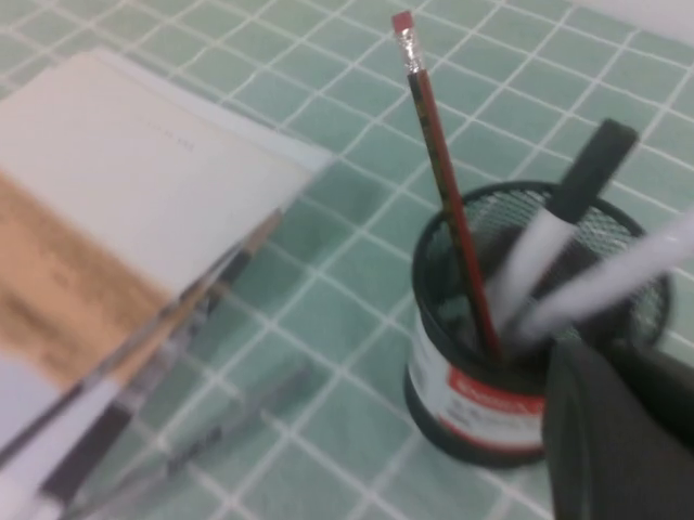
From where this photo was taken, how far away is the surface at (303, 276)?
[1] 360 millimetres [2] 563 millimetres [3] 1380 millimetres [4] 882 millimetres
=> [1] 360 millimetres
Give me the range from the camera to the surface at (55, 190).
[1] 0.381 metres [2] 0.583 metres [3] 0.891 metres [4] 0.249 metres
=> [1] 0.381 metres
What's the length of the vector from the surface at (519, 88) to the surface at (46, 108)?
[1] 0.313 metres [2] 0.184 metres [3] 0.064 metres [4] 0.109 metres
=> [1] 0.313 metres
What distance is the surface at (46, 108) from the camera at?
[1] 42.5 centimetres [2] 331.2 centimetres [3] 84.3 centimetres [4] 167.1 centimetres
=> [1] 42.5 centimetres
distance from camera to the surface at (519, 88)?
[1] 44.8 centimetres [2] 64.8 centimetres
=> [1] 44.8 centimetres
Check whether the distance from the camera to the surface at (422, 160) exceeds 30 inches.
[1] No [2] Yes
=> [1] No
